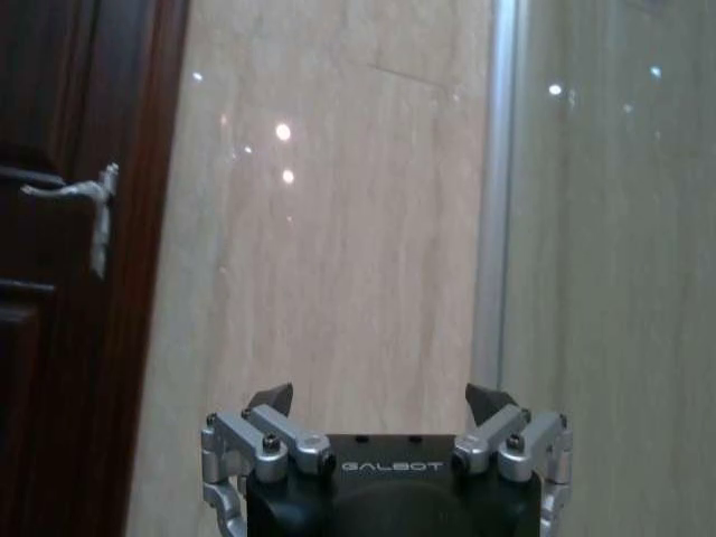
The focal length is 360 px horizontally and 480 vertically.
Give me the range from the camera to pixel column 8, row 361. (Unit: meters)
0.570 m

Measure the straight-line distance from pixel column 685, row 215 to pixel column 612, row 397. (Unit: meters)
0.325 m

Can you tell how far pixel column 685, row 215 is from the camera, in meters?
0.723 m

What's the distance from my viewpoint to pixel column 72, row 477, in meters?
0.576 m

